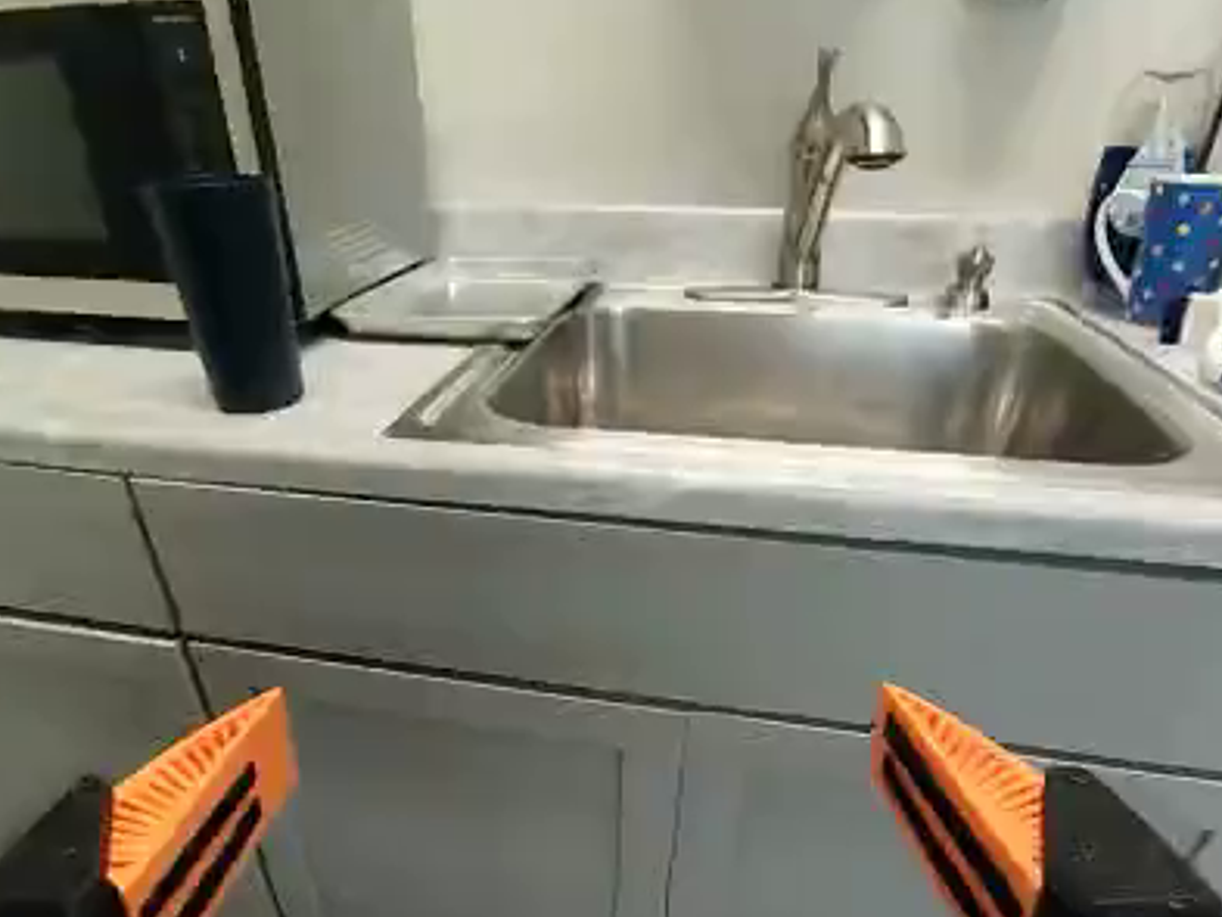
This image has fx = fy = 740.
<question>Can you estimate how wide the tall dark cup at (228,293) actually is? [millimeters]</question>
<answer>75 mm, roughly.</answer>
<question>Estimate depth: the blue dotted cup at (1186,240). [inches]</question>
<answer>The blue dotted cup at (1186,240) sits about 28.5 in away.</answer>
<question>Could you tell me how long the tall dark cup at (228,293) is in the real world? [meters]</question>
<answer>About 0.171 m, I think.</answer>
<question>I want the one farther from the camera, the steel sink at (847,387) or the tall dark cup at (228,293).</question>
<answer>The steel sink is farther.</answer>
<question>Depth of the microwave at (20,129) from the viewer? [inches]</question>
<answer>About 25.9 in.</answer>
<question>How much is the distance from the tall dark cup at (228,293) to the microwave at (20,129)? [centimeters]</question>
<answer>I'd say 32.7 cm.</answer>
